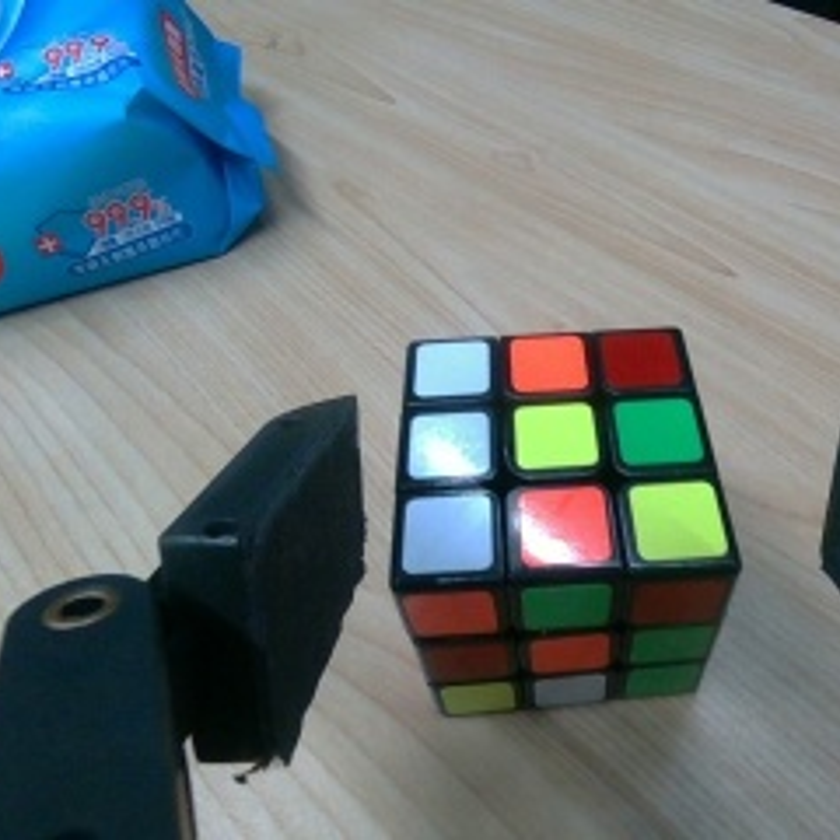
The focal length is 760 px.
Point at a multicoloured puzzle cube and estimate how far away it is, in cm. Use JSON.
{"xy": [561, 509], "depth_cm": 12.6}
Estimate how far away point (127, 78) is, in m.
0.22
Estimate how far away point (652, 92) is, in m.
0.33
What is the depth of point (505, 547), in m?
0.12
